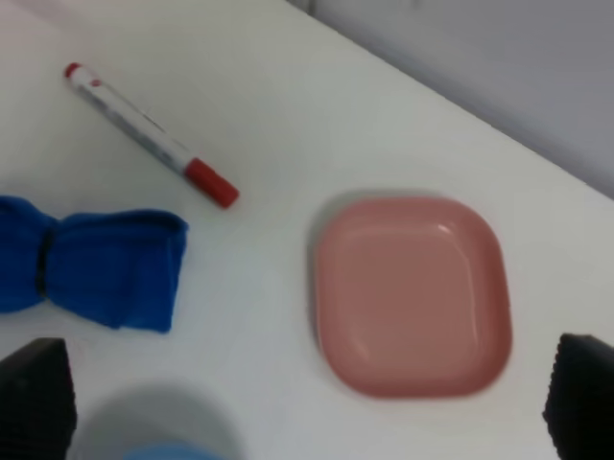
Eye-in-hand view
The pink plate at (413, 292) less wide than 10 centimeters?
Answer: No
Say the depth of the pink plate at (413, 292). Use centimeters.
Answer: 39.8 centimeters
